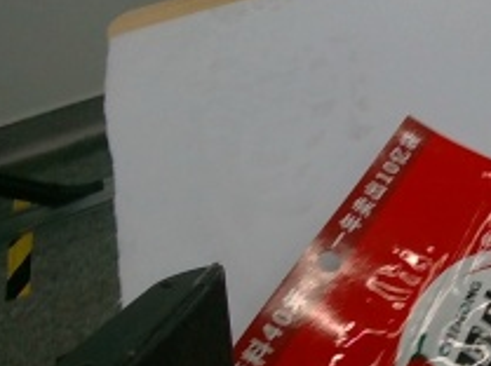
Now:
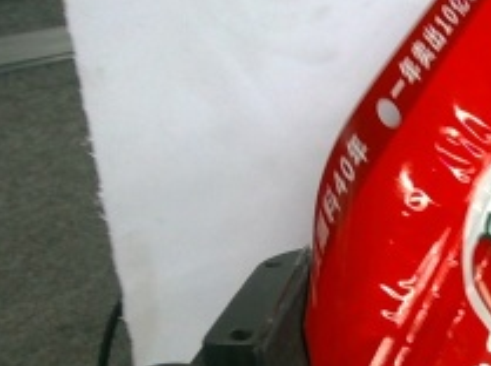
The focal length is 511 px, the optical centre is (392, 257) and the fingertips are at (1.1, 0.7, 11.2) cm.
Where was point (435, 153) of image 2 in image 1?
[371, 288]
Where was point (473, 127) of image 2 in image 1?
[410, 259]
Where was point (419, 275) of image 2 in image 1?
out of view
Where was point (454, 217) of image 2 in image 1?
[389, 340]
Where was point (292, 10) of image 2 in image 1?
[279, 171]
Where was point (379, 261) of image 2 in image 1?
out of view
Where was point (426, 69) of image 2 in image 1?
[366, 217]
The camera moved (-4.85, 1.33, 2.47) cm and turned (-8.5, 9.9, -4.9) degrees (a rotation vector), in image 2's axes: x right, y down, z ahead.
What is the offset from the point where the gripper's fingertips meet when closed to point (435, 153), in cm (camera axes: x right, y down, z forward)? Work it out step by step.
In image 1: (371, 288)
Lens distortion: small
Corrected for the turn = (371, 288) rotated by (8.5, -9.9, 4.9) degrees = (281, 206)
Disparity in x = 281 - 435 = -154 px
Pixels from centre = 281 - 392 = -111 px
Depth = (focal length * move right - pixels from centre * move ahead) / disparity = (511 * (-4.85) - (-111) * 2.47) / (-154) = (-2478.35 - (-274.17)) / (-154) = -2204.18 / (-154) = 14.3 cm
Right of the camera = (x - centre x) * depth / focal length = (435 - 392) * 14.3 / 511 = 1.2 cm
Down from the camera = (y - centre y) * depth / focal length = (153 - 257) * 14.3 / 511 = -2.9 cm
Offset = (right, down, depth) - fingertips = (1.2, -2.9, 14.3) - (1.1, 0.7, 11.2) = (0.1, -3.6, 3.1) cm
Would the fingertips close on that exact spot? no
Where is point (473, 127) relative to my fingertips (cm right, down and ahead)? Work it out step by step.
In image 1: (410, 259)
Lens distortion: small
Corrected for the turn = (410, 259) rotated by (8.5, -9.9, 4.9) degrees = (324, 180)
Disparity in x = 324 - 473 = -149 px
Pixels from centre = 324 - 392 = -68 px
Depth = (focal length * move right - pixels from centre * move ahead) / disparity = (511 * (-4.85) - (-68) * 2.47) / (-149) = (-2478.35 - (-167.96)) / (-149) = -2310.39 / (-149) = 15.5 cm
Right of the camera = (x - centre x) * depth / focal length = (473 - 392) * 15.5 / 511 = 2.5 cm
Down from the camera = (y - centre y) * depth / focal length = (127 - 257) * 15.5 / 511 = -3.9 cm
Offset = (right, down, depth) - fingertips = (2.5, -3.9, 15.5) - (1.1, 0.7, 11.2) = (1.4, -4.6, 4.3) cm
Would the fingertips close on that exact spot? no
